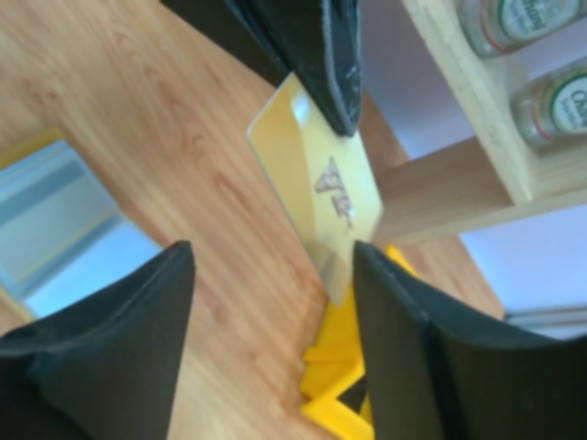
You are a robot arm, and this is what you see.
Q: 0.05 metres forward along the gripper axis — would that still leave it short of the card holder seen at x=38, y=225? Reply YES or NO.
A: YES
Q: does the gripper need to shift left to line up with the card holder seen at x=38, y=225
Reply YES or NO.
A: YES
